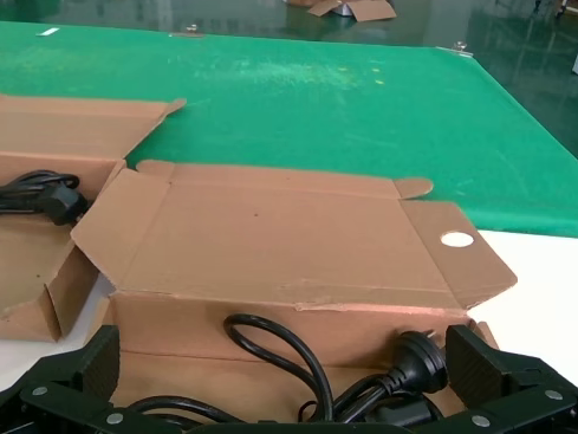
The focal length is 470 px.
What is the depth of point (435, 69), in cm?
79.3
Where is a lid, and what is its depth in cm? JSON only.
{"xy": [325, 238], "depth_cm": 38.1}
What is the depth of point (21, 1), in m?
3.88
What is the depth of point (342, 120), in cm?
62.3
